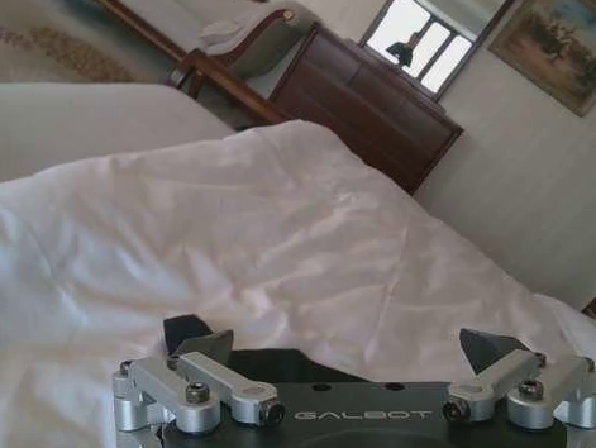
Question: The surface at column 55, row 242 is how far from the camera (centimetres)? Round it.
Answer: It's roughly 49 cm from the lens.

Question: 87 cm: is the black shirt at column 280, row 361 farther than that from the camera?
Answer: Nope.

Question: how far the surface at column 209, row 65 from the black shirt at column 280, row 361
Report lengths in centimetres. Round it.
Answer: That's roughly 149 cm.

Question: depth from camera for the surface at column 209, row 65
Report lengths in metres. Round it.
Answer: It's 1.82 m away.

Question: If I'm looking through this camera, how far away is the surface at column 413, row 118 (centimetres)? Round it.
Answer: Estimated at 311 cm.

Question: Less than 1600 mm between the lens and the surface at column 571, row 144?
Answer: Nope.

